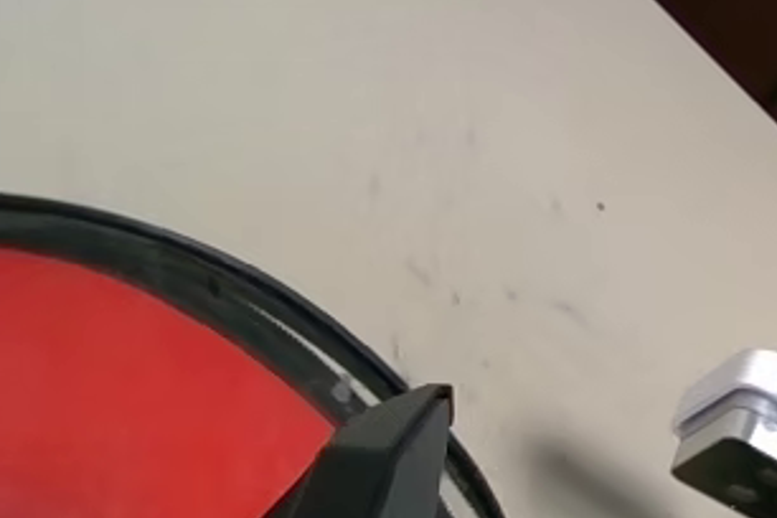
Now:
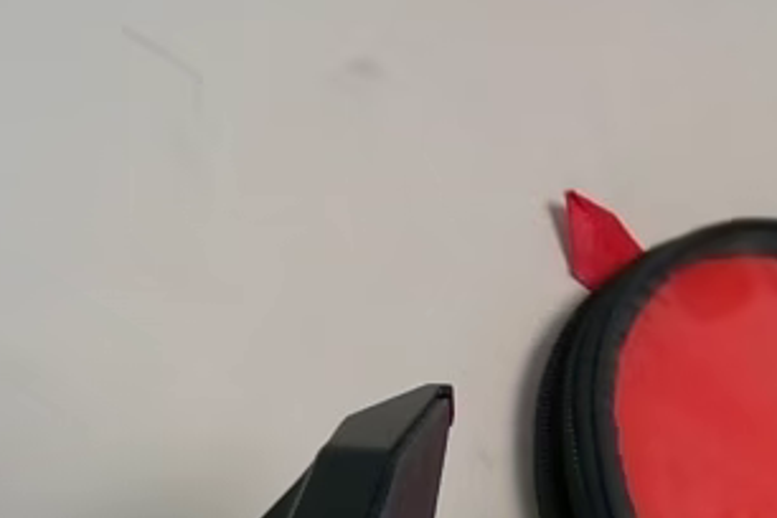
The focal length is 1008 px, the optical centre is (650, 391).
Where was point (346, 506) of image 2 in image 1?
on the gripper
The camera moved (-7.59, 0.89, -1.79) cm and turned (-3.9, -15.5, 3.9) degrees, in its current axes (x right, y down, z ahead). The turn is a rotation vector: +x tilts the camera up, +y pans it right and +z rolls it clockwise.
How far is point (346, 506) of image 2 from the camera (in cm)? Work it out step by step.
Match in image 1: it moves with the camera, so can't triangulate
Estimated depth: about 9.3 cm
